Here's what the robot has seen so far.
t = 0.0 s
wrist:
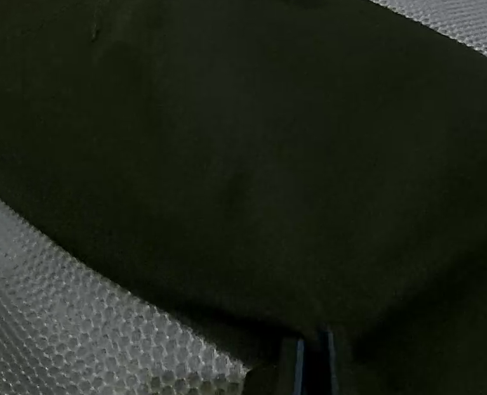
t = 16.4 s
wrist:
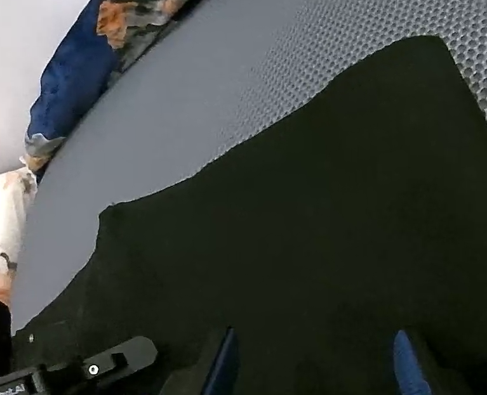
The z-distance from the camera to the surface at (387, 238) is 13 cm.
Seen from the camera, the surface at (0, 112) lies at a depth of 75 cm.
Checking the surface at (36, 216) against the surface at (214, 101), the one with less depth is the surface at (214, 101).
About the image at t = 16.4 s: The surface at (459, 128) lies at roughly 14 cm from the camera.
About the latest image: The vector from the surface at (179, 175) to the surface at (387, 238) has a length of 20 cm.
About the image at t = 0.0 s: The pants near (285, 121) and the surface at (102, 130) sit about 9 cm from each other.
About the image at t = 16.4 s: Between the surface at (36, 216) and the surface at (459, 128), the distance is 71 cm.
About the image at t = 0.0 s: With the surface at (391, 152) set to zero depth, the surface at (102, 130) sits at 3 cm.
